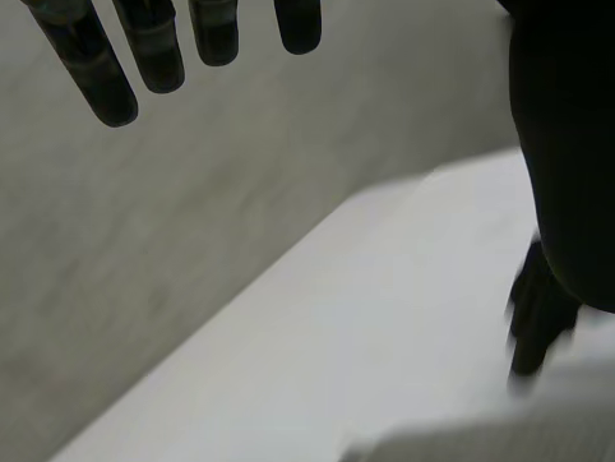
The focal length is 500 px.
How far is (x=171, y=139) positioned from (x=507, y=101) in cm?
113.2

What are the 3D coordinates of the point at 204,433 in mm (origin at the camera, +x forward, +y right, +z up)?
(455, -94, -185)

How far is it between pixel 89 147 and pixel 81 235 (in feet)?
0.374

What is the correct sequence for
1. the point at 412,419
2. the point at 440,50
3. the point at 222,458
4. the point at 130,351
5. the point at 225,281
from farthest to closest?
the point at 440,50, the point at 225,281, the point at 130,351, the point at 222,458, the point at 412,419

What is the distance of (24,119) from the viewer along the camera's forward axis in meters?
0.592

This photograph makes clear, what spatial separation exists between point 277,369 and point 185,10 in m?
0.560

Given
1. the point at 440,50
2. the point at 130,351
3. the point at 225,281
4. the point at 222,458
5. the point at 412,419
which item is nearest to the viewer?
the point at 412,419

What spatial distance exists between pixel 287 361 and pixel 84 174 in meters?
0.355

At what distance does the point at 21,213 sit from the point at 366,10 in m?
0.806

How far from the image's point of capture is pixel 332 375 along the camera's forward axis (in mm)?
439

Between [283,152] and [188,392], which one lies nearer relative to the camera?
[188,392]

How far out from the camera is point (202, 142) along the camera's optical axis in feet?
2.479

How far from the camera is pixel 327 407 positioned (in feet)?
1.317

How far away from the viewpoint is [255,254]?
2.618 feet

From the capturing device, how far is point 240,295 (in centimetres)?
75.3

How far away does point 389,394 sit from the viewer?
1.242 ft

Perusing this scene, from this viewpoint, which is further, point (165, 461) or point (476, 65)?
point (476, 65)

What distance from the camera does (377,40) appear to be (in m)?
1.080

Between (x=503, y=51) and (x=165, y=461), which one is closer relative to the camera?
(x=165, y=461)

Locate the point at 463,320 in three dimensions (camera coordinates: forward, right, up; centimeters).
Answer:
(41.8, 13.1, -7.6)

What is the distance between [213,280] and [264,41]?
1.386 ft

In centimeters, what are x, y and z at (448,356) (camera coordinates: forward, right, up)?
(38.6, 10.9, -9.8)

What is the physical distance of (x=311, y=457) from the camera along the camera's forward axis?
35.8 centimetres
